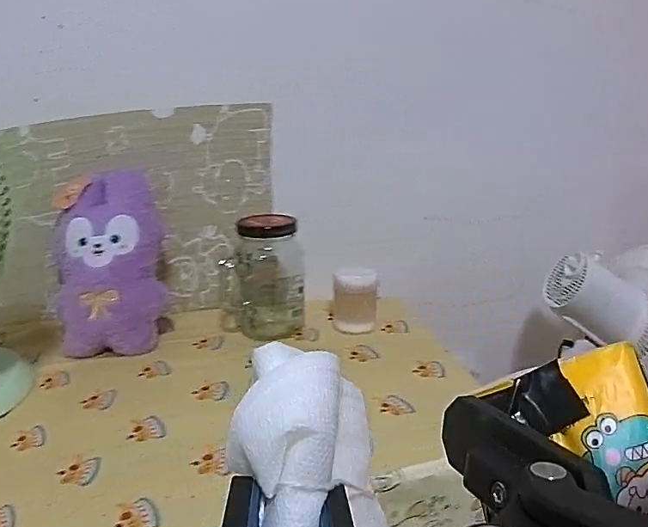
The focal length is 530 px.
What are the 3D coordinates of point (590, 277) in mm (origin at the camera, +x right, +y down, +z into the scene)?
(374, 6, 679)

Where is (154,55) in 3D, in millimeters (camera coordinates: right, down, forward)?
(-206, -271, 613)

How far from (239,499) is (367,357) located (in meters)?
0.505

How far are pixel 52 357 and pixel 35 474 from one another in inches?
9.09

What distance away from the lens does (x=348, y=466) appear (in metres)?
0.105

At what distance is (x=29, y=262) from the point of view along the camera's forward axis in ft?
2.080

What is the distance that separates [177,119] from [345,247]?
0.954 feet

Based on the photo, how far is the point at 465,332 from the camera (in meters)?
0.852

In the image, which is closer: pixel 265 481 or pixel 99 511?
pixel 265 481

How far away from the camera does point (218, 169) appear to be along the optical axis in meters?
0.680

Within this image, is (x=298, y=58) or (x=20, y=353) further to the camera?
(x=298, y=58)

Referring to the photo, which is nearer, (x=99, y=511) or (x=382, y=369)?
(x=99, y=511)

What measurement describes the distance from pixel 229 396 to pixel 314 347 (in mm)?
141

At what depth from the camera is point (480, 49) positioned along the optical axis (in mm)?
726

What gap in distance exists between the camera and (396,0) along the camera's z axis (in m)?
0.674

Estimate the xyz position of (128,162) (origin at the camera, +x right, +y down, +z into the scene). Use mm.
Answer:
(-246, -136, 642)

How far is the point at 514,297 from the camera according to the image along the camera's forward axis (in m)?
0.862

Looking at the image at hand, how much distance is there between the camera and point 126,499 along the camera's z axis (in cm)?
35.7

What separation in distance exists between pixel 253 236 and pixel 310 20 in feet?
1.005

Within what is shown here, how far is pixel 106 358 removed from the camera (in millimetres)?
583

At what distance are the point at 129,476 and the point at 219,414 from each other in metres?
0.115

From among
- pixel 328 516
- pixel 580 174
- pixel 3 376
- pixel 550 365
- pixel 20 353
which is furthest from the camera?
pixel 580 174

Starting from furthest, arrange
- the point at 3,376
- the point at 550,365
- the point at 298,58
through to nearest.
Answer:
the point at 298,58 > the point at 3,376 > the point at 550,365
